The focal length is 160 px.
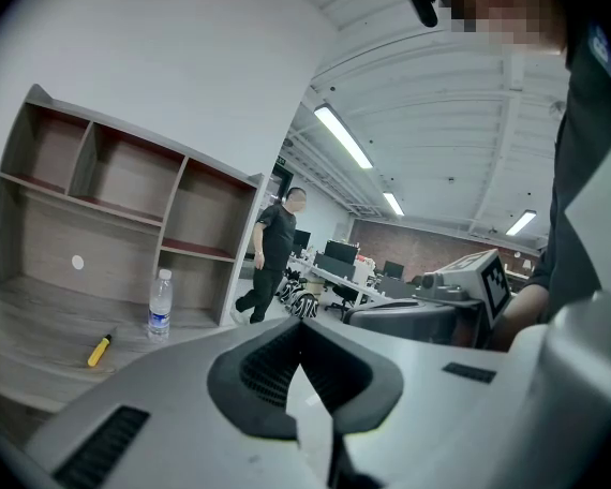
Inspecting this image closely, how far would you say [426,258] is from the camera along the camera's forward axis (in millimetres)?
3936

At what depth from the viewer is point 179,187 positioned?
44.2 centimetres

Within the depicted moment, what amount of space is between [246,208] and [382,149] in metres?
2.591

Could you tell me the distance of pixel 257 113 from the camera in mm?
556

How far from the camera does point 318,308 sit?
291.7 cm

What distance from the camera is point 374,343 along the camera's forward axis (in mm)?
68

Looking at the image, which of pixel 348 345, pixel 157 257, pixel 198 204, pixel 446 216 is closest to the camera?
pixel 348 345

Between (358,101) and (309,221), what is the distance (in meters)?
3.103

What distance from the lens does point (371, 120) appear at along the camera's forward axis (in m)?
1.720

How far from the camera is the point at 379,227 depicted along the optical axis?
493.3 cm

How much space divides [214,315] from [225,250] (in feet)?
0.896

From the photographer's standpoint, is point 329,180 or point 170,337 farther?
point 329,180

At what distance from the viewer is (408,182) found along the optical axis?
2.789 metres

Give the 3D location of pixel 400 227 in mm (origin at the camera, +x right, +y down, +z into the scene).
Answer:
(2906, -499, 4541)

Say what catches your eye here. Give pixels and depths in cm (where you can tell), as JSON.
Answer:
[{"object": "screwdriver", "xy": [99, 351]}, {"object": "person", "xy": [272, 252], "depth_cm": 148.3}]

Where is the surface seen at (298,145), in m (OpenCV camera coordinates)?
(-0.112, -1.752, 2.565)

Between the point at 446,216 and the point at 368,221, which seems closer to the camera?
the point at 446,216

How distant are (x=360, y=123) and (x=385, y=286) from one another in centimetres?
225.1
